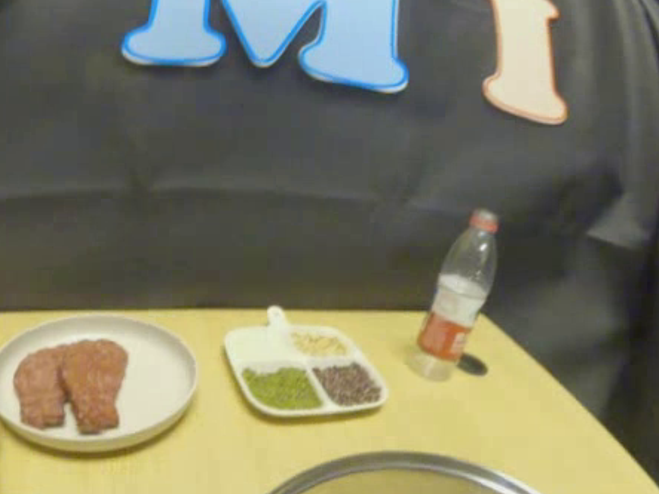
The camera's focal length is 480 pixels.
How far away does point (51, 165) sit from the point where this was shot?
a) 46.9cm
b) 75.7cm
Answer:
a
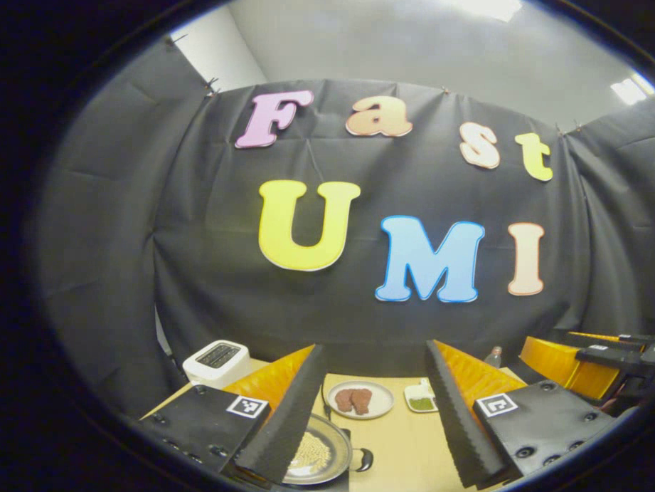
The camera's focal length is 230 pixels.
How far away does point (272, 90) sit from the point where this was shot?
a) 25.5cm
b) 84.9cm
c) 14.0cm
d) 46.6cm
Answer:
b
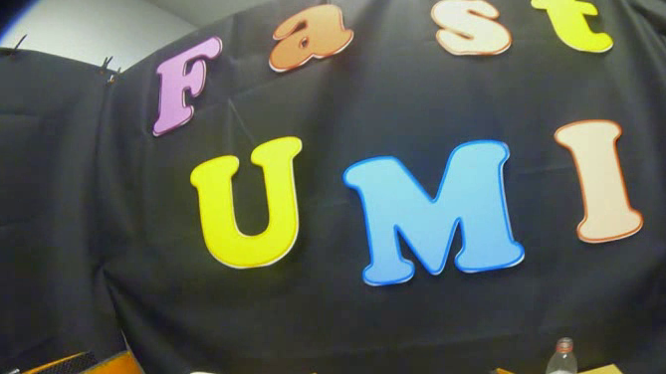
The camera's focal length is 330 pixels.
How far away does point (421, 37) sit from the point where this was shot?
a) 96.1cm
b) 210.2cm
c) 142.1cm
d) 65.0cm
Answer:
d
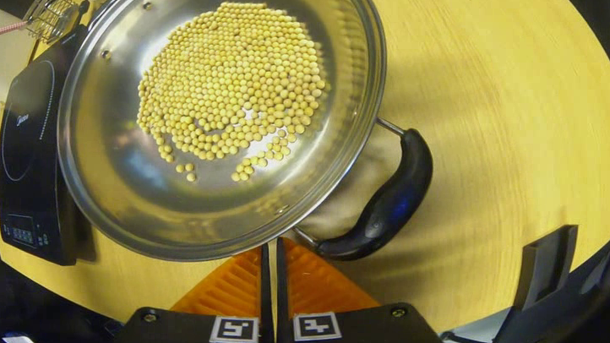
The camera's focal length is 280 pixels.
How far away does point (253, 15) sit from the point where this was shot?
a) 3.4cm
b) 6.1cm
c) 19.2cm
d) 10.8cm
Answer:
c
